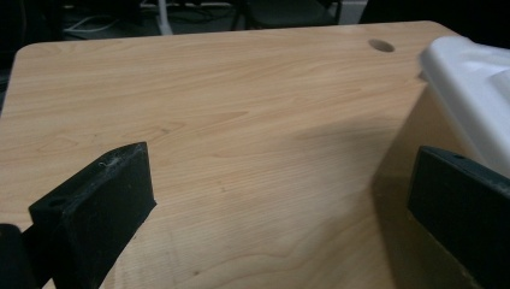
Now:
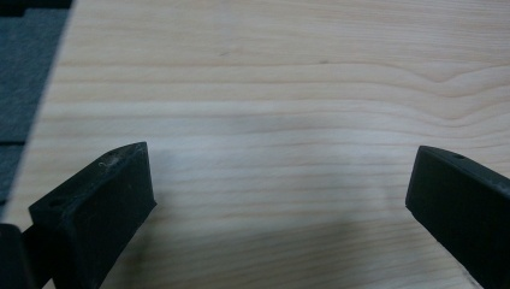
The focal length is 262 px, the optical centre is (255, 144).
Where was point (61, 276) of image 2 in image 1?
on the gripper
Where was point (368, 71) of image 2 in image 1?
[234, 267]
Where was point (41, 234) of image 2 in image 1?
on the gripper
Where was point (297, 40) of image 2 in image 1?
[175, 256]
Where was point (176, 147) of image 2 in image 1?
out of view
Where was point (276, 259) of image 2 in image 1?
out of view
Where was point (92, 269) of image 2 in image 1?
on the gripper
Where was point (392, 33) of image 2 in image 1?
[249, 219]
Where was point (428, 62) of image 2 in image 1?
[278, 238]
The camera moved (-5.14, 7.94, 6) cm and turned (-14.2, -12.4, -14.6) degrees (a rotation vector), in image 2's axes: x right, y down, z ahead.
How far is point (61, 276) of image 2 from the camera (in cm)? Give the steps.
Same point in image 1: it moves with the camera, so can't triangulate
Depth by eye ≈ 5.7 cm
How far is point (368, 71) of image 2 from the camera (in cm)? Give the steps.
Same point in image 1: (234, 267)
Lens distortion: small
Corrected for the turn = (234, 267) rotated by (14.2, 12.4, 14.6) degrees = (270, 193)
Parallax in y = 193 - 71 = 122 px
Pixels from centre = 193 - 144 = 49 px
Depth = (focal length * move down - pixels from centre * move ahead) / parallax = (262 * 7.94 - 49 * 6) / 122 = (2080.28 - 294) / 122 = 1786.28 / 122 = 14.6 cm
